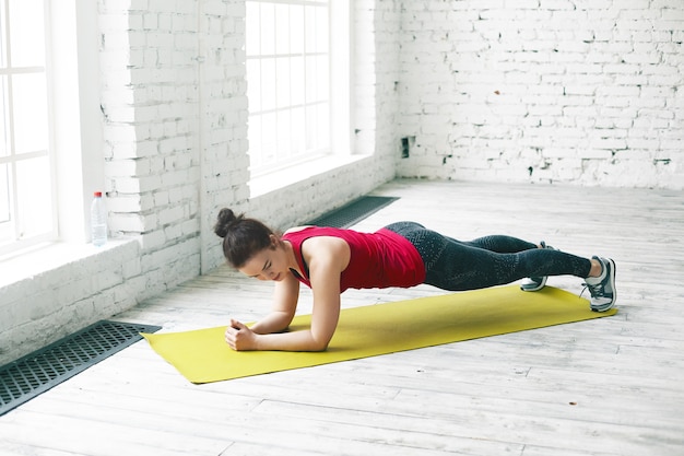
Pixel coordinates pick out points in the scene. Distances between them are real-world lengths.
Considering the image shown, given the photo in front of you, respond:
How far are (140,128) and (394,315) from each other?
4.19ft

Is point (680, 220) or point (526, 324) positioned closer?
point (526, 324)

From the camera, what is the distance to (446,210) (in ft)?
20.0

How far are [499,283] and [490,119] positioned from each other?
12.7ft

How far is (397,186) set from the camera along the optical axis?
709cm

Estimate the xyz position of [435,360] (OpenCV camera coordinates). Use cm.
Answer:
(32, 45, 321)

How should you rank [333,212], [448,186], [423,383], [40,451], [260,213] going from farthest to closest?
[448,186] → [333,212] → [260,213] → [423,383] → [40,451]

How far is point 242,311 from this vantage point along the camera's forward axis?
387 centimetres

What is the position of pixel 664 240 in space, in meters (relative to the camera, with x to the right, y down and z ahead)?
(1.75, 0.07, 5.15)

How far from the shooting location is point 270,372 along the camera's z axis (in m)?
3.07

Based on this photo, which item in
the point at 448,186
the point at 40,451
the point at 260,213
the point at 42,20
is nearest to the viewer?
the point at 40,451

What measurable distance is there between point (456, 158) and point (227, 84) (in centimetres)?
315

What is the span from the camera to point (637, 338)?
11.3ft

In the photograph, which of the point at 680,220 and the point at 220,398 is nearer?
the point at 220,398

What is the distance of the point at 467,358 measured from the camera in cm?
324

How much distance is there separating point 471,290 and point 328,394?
120cm

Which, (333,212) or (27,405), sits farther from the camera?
(333,212)

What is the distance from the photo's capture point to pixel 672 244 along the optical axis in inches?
198

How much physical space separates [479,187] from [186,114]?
10.9 feet

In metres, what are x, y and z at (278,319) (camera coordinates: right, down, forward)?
(-0.23, 0.33, 3.41)

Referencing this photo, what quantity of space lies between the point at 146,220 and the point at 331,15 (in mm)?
3135

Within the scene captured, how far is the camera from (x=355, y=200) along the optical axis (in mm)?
6492

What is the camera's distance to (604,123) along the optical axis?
698 centimetres
